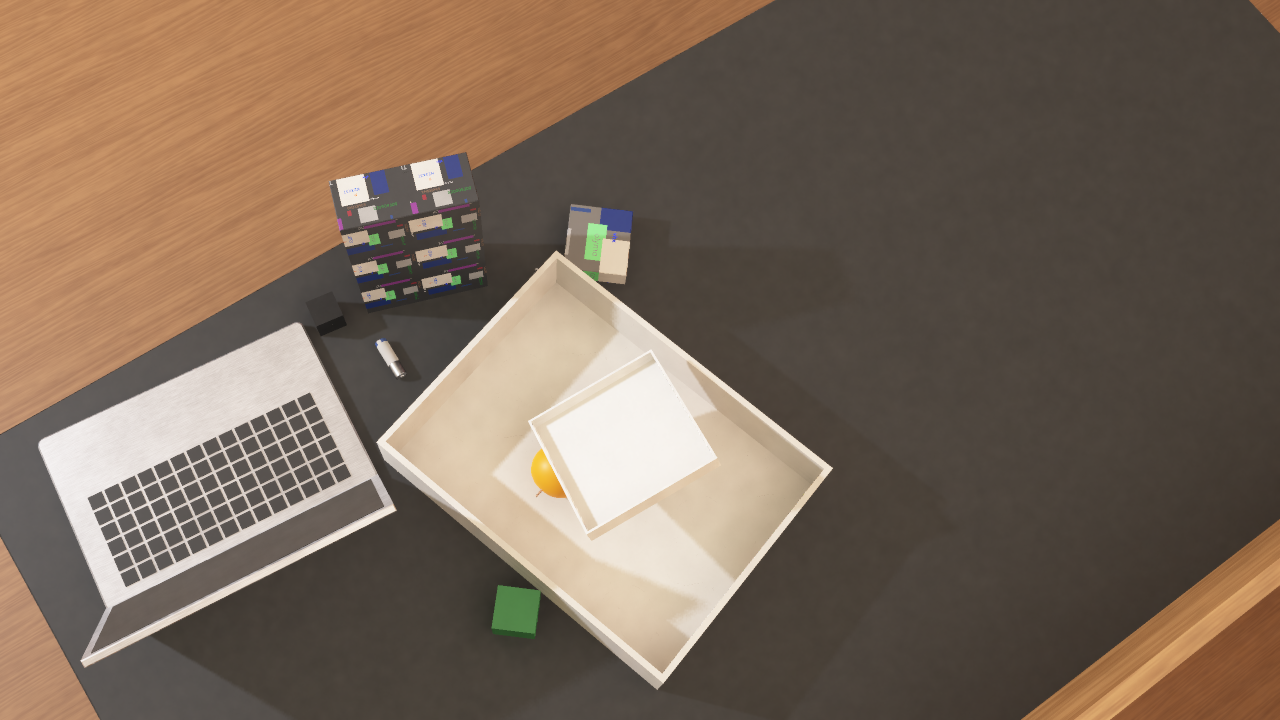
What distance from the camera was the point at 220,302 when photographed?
2.233 m

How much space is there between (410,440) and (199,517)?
0.797ft

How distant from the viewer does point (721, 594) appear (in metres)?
1.446

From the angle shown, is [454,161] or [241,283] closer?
[454,161]

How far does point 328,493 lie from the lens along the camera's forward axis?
1442mm

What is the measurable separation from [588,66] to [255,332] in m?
1.122

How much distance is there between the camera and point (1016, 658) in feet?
4.756

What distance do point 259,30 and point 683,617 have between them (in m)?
1.531

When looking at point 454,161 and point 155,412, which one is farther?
point 155,412

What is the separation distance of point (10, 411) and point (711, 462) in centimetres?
137.1

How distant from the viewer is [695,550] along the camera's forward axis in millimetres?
1460

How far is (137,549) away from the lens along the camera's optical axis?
1.406 m

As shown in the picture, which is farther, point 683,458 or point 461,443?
point 461,443

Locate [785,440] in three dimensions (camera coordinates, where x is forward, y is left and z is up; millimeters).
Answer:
(1442, -162, -90)

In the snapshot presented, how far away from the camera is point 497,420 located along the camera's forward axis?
1494 millimetres

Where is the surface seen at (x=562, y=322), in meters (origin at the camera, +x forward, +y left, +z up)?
(1.539, 0.092, 0.045)

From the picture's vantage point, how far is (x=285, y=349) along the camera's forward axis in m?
1.494
